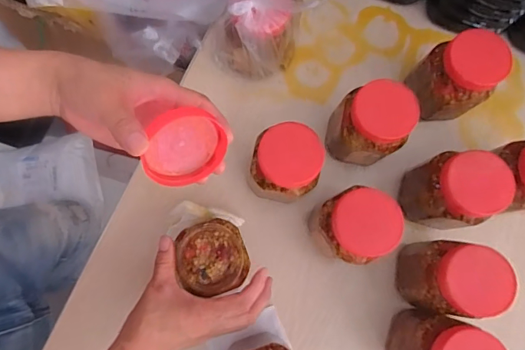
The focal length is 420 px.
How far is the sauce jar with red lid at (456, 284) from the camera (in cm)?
46.6
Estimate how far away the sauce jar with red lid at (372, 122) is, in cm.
51.3
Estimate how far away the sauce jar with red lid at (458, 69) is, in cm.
52.6
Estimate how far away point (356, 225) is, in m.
0.452
